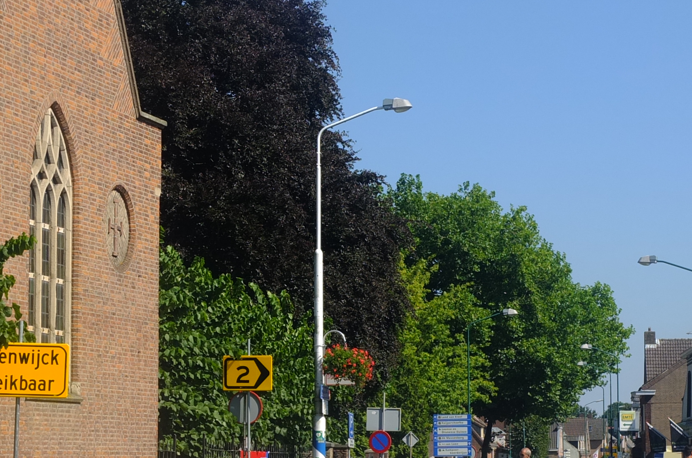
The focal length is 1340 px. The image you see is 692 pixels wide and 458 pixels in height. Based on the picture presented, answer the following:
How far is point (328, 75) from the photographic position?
34779 mm

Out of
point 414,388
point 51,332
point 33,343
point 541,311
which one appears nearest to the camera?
point 33,343

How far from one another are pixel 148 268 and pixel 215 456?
4.48 m

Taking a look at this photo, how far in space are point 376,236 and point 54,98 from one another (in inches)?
568

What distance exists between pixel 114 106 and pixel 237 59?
9921 millimetres

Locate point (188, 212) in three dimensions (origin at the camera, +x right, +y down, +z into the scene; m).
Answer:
(-3.46, -0.37, 29.80)

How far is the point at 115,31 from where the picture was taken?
21.9 metres

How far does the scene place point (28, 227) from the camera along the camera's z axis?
1855cm

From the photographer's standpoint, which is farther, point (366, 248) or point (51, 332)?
point (366, 248)

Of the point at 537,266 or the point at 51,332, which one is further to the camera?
the point at 537,266

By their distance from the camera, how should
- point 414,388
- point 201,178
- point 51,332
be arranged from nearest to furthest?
point 51,332, point 201,178, point 414,388

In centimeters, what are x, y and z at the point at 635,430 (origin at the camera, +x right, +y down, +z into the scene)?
(1644, 1146, 7530)

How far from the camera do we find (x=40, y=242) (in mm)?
19325

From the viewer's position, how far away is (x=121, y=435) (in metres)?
20.9

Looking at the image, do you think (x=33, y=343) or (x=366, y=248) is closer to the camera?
(x=33, y=343)

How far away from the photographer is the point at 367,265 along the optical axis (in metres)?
33.1

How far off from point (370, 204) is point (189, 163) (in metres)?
5.02

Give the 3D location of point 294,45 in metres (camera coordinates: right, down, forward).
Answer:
(-1.29, -4.59, 33.74)

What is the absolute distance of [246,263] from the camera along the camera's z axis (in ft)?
99.4

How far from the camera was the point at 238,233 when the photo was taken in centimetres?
2976

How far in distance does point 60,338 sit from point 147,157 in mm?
4230

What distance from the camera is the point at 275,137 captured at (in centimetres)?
3064

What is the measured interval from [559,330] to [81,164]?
157ft
